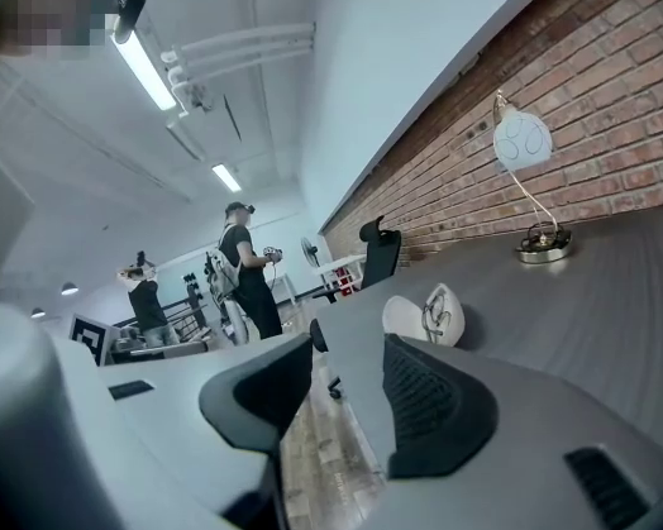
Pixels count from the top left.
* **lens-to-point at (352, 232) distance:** 9 feet
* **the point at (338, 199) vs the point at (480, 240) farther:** the point at (338, 199)
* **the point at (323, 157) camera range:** 7 feet
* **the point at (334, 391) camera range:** 4 feet
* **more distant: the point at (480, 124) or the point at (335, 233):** the point at (335, 233)
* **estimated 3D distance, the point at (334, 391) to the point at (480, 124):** 6 feet
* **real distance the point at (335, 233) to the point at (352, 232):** 3 feet
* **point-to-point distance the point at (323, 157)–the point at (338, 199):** 2 feet
